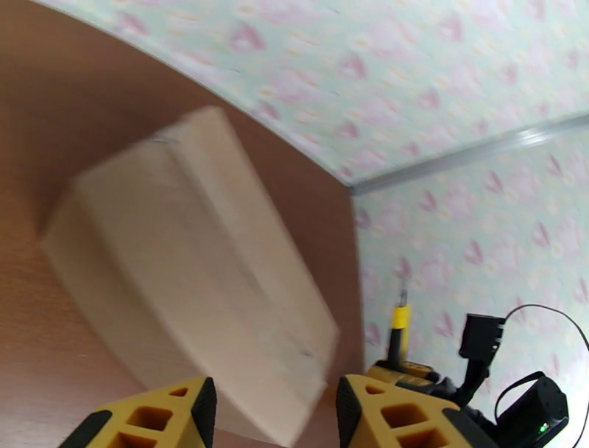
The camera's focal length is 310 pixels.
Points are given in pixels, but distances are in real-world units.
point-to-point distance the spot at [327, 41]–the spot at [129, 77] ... 30.5 cm
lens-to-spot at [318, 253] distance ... 61.6 cm
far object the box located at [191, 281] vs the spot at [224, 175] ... The spot at [224, 175]
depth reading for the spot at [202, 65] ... 45.9 cm
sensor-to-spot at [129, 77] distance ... 34.0 cm
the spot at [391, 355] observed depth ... 26.5 cm
